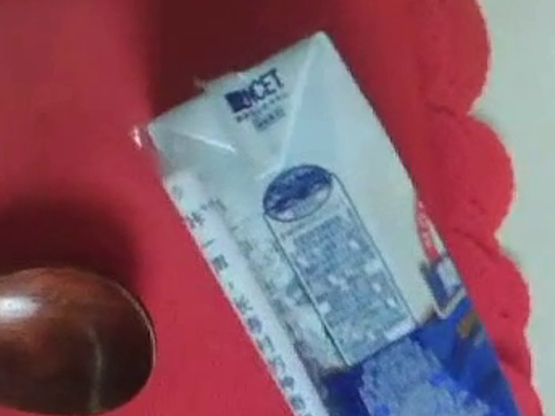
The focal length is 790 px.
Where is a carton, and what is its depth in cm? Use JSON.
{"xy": [334, 271], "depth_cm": 16.8}
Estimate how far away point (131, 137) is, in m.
0.203
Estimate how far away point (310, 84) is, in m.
0.165
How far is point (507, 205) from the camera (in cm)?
22.7
